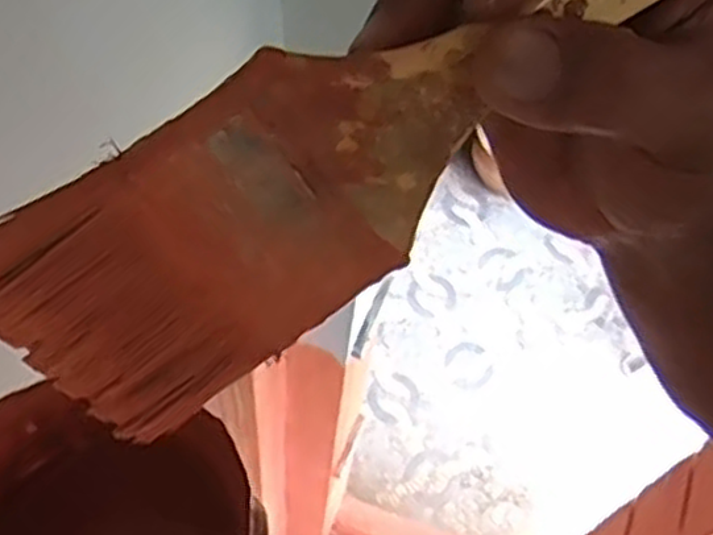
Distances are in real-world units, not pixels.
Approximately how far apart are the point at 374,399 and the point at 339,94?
9.107 feet

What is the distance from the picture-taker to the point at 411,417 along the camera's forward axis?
9.615ft

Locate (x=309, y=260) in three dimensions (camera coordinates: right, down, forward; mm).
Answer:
(-11, -2, 204)

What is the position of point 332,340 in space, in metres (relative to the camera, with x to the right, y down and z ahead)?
(-0.035, 0.105, 1.339)

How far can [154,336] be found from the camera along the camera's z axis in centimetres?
19.8

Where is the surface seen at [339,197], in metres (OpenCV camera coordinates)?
(-0.004, -0.016, 0.199)

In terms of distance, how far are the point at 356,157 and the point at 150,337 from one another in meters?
0.059

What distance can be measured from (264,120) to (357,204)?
31 mm

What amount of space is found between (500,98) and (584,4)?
2.9 cm

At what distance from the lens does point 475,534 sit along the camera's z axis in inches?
108.49

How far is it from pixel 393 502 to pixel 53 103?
7.648 feet

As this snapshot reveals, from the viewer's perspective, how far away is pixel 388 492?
2.858 m

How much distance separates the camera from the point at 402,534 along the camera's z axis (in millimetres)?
2618

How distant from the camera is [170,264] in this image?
192 mm

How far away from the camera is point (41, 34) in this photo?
62.4 centimetres

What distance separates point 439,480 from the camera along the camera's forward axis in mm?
2875

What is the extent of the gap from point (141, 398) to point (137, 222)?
0.144 ft

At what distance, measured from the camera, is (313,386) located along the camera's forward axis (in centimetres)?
198.1
